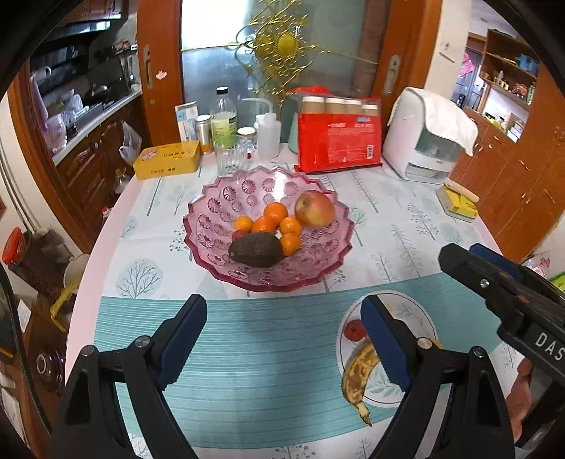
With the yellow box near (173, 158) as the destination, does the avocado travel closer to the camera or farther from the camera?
farther
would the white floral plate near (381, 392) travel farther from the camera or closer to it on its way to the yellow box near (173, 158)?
farther
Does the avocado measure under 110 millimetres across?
yes
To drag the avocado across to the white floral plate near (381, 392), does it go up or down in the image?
down
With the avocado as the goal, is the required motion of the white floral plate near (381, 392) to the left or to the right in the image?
left
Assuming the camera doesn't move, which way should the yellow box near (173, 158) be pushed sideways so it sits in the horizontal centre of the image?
right
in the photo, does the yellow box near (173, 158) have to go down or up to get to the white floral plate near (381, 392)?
down
